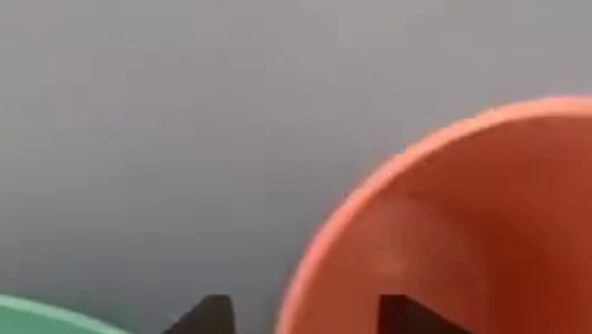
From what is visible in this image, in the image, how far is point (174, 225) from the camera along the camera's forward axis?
0.589 feet

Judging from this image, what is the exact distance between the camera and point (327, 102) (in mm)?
190

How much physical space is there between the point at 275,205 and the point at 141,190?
0.035 meters

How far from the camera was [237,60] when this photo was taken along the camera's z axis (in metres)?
0.188

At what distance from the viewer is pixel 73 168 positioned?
0.584 ft

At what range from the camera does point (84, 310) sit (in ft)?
0.573

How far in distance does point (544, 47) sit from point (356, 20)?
0.050 metres

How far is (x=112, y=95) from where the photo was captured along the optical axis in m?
0.184

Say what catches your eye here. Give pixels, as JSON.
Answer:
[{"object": "cup", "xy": [560, 308]}]

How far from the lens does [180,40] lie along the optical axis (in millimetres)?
187

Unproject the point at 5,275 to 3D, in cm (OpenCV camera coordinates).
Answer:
(-7.4, 2.7, 17.3)

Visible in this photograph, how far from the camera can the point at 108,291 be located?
175 mm

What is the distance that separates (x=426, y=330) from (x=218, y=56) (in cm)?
11.8

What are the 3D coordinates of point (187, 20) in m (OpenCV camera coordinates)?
(-0.029, -0.038, 0.187)

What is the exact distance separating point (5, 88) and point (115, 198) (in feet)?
0.134
